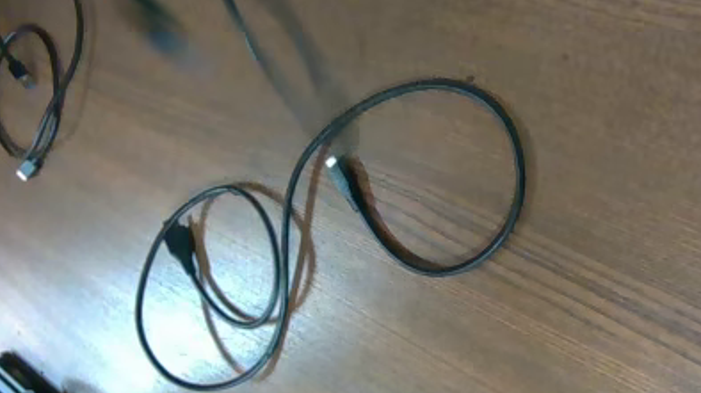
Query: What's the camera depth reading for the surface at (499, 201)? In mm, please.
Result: ~359 mm
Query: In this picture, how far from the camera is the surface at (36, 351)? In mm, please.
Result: ~663 mm
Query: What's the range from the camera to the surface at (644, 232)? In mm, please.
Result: ~309 mm
